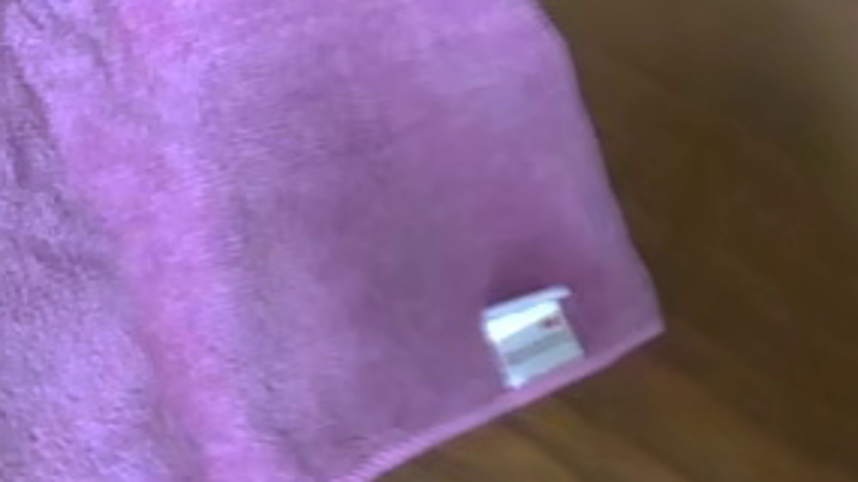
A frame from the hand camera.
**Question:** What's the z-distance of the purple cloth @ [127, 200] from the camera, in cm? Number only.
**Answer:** 24.8

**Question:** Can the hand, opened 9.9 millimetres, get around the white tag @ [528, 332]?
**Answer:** No

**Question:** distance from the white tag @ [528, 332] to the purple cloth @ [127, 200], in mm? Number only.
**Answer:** 112

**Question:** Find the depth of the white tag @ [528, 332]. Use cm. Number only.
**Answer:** 26.6

